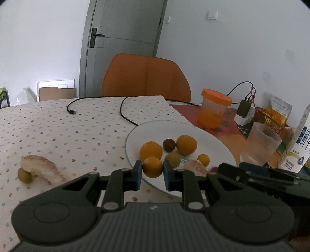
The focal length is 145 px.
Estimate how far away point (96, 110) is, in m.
0.389
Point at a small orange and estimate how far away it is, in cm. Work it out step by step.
Location: (152, 167)
Opposite edges: (153, 157), (153, 178)
Apparent span = 178 − 157 = 21 px
Real span ≈ 2.1 cm
Depth = focal length × real span ÷ apparent span = 145 × 2.1 ÷ 21 = 14.5 cm
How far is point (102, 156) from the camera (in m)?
0.245
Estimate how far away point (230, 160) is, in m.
0.247
